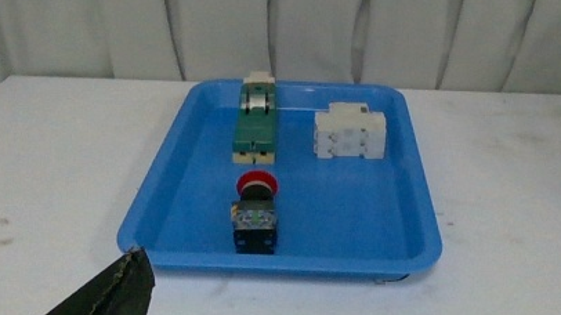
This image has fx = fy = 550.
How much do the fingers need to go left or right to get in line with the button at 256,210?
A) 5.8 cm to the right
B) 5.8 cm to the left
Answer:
B
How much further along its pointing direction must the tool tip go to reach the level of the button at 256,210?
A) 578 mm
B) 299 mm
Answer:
B
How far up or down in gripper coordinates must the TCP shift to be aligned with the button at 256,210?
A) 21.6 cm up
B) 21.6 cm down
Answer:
B
